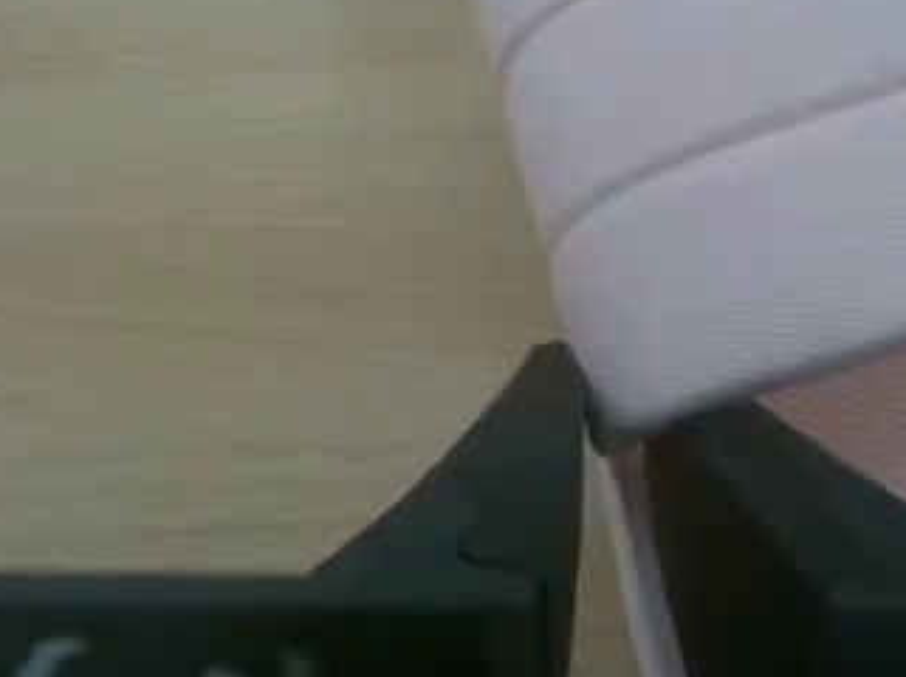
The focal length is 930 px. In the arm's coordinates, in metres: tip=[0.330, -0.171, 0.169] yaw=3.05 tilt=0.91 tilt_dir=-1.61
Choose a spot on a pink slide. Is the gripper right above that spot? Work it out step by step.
Pink slide: pixel (752, 224)
Spot straight below the gripper: (612, 425)
Gap right in the image ≈ 0.015 m
Gap up in the image ≈ 0.012 m
Image right, in the arm's axes = (cos(yaw), sin(yaw)) = (cos(3.05), sin(3.05)) = (-0.996, 0.091)
Image up, in the arm's axes = (-sin(yaw), cos(yaw)) = (-0.091, -0.996)
Move = gap right * image right + gap up * image up = 0.015 * (-0.996, 0.091) + 0.012 * (-0.091, -0.996) = (-0.016, -0.011) m
Target = tip + move = (0.330, -0.171) + (-0.016, -0.011) = (0.314, -0.182) m
Length of the move = sqrt((-0.016)^2 + (-0.011)^2) = 0.019 m
Lined up (within 0.02 m)? 0.019 < 0.02, so yes
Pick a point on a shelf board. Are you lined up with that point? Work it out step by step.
Shelf board: pixel (46, 181)
Spot straight below the gripper: (612, 425)
Gap right in the image ≈ -0.104 m
Gap up in the image ≈ 0.066 m
Image right, in the arm's axes = (cos(yaw), sin(yaw)) = (cos(3.05), sin(3.05)) = (-0.996, 0.091)
Image up, in the arm's axes = (-sin(yaw), cos(yaw)) = (-0.091, -0.996)
Move = gap right * image right + gap up * image up = -0.104 * (-0.996, 0.091) + 0.066 * (-0.091, -0.996) = (0.098, -0.075) m
Target = tip + move = (0.330, -0.171) + (0.098, -0.075) = (0.428, -0.246) m
Length of the move = sqrt(0.098^2 + (-0.075)^2) = 0.123 m
Lined up (within 0.02 m)? 0.123 >= 0.02, so no
